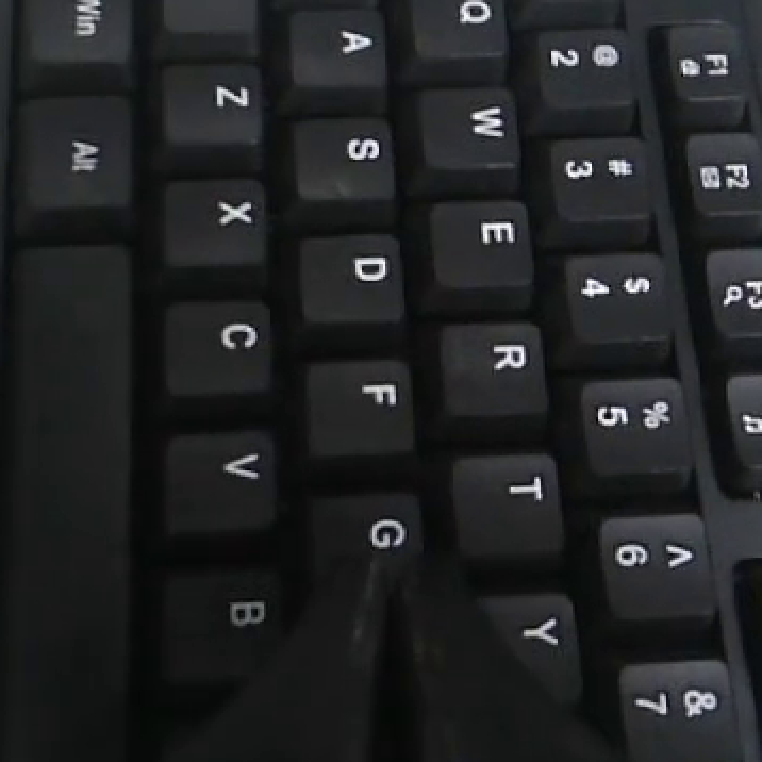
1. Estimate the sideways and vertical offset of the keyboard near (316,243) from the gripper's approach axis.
Left 1.0 centimetres; up 4.1 centimetres.
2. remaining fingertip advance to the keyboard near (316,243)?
Around 4.7 centimetres.
